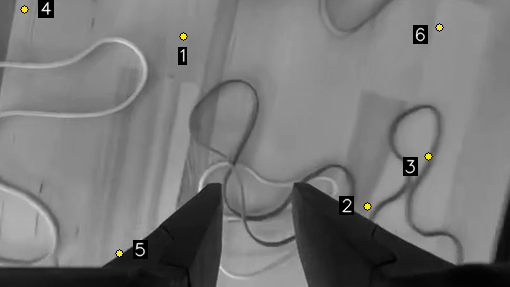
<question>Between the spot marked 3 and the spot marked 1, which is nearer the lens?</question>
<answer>Between the spot marked 1 and the spot marked 3, the lens is nearest to the spot marked 1.</answer>
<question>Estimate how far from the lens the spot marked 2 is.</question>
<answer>The camera's distance to the spot marked 2 comes out to 0.212 m.</answer>
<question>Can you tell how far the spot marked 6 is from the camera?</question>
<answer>The camera depth at the spot marked 6 is 0.213 m.</answer>
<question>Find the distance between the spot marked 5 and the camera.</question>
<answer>The camera is separated from the spot marked 5 by 0.166 m.</answer>
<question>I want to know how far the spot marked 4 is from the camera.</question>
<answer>The spot marked 4 is at a depth of 0.140 m.</answer>
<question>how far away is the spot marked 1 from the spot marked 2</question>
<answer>From the spot marked 2 to the spot marked 1 it is 0.145 m.</answer>
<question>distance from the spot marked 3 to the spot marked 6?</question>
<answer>The segment joining the spot marked 3 and the spot marked 6 has a length of 0.079 m.</answer>
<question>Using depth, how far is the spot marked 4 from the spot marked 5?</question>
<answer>Measured in 3D, the distance from the spot marked 4 to the spot marked 5 is 0.121 m.</answer>
